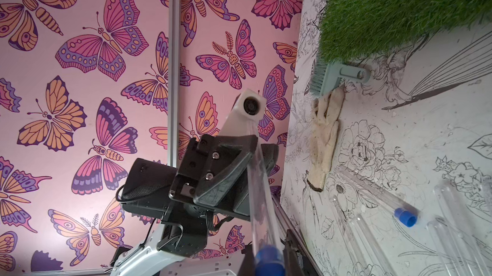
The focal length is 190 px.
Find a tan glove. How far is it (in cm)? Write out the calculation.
Pixel: (326, 105)
Endpoints: (311, 188), (329, 93)
Apparent size = √((329 - 311)² + (188 - 93)²) = 97 px
True size ≈ 20.6 cm
Depth = focal length · true size / apparent size = 190 · 20.6 / 97 = 40.4 cm
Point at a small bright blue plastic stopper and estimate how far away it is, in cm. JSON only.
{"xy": [269, 271], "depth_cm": 8.2}
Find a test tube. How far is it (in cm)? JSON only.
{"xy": [387, 201], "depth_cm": 26.6}
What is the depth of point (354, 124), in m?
0.344
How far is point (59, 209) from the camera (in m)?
0.648
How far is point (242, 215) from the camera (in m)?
0.197
